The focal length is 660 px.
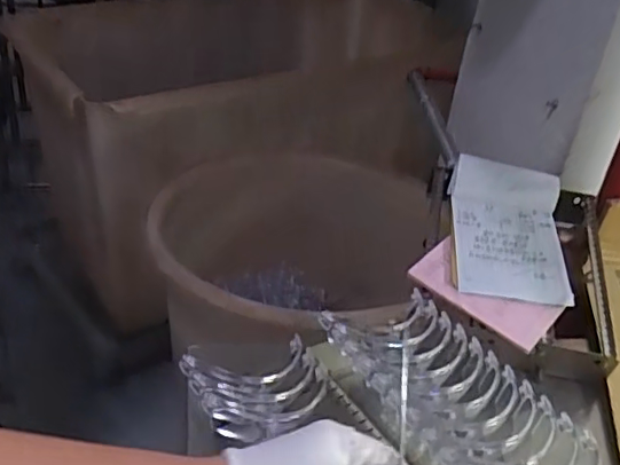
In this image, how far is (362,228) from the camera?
173.7cm

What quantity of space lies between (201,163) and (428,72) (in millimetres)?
591

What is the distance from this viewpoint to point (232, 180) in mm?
1458

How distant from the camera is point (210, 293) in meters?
1.081

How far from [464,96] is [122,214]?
90.4cm

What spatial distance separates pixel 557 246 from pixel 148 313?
4.266ft

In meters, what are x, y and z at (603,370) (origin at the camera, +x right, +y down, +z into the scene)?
(0.356, 0.168, 0.801)

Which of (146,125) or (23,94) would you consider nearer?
(146,125)

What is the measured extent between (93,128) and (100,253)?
492 millimetres

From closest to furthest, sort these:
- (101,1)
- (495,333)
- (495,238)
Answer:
(495,333) → (495,238) → (101,1)

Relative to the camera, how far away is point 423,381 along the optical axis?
2.211 feet

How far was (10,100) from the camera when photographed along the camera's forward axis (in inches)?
95.68

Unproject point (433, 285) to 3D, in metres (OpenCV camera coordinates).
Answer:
(0.156, 0.067, 0.833)

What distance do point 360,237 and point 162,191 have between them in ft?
1.752

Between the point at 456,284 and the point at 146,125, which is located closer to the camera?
the point at 456,284

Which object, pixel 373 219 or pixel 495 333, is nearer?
pixel 495 333

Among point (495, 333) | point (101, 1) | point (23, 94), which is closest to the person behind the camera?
point (495, 333)

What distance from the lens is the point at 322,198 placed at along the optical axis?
1.667m

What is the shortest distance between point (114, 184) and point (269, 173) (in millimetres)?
380

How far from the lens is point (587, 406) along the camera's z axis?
2.672 ft

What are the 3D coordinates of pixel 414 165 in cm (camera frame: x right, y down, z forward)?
(28.5, -18.3, 180.7)

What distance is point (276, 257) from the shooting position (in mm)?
1759

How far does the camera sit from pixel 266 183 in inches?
64.10
